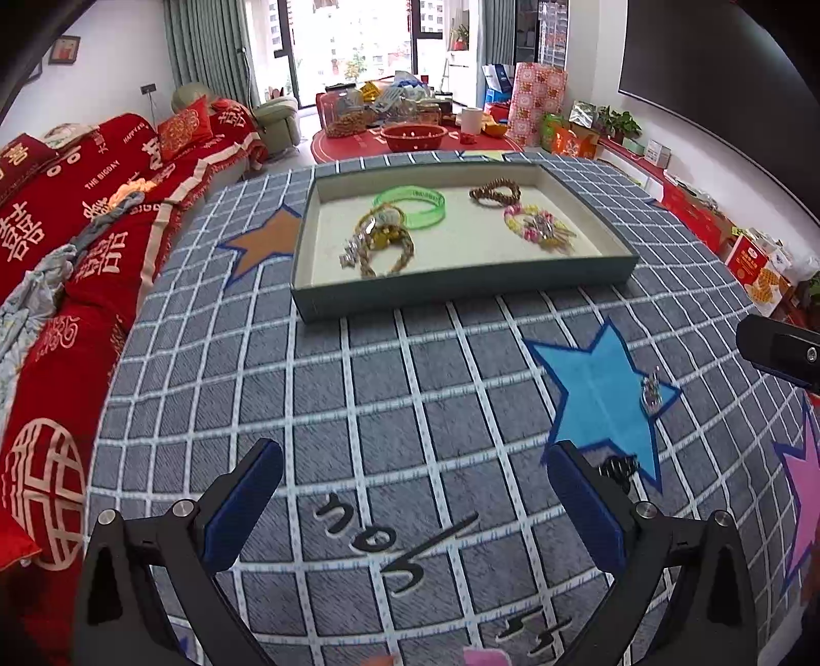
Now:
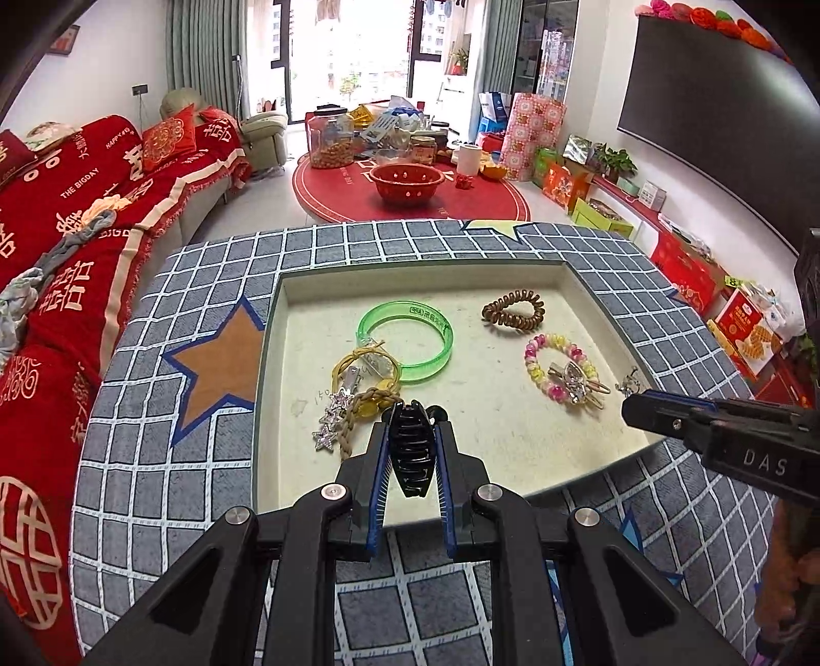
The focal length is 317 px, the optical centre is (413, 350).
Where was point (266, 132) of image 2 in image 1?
[278, 115]
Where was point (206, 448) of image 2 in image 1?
[253, 283]
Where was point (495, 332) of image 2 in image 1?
[480, 205]
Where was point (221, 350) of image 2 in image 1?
[266, 233]
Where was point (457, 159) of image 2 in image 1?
[461, 121]
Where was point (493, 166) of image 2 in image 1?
[493, 124]
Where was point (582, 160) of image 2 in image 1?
[588, 124]
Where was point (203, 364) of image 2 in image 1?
[251, 243]
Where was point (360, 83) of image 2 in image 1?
[364, 66]
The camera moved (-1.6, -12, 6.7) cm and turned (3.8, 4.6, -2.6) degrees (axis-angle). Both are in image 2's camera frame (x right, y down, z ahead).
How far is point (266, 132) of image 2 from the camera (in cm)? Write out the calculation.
Same point in image 1: (278, 115)
Lens distortion: too large to triangulate
Depth by eye ≈ 166.2 cm
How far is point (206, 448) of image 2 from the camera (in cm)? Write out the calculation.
Same point in image 1: (253, 283)
Lens distortion: too large to triangulate
Depth by eye ≈ 18.3 cm
